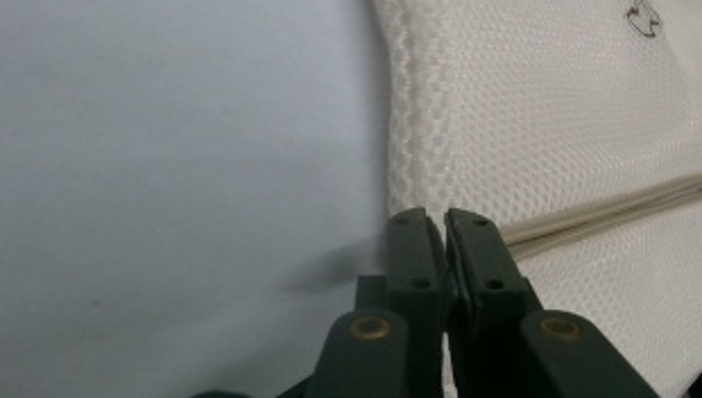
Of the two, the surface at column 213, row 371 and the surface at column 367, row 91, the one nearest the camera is the surface at column 213, row 371.
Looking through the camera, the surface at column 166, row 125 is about 4 in away.
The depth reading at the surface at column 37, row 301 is 4 in.
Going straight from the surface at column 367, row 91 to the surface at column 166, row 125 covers 2 in.
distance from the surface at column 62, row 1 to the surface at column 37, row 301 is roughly 2 in
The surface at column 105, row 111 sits 4 in from the camera.
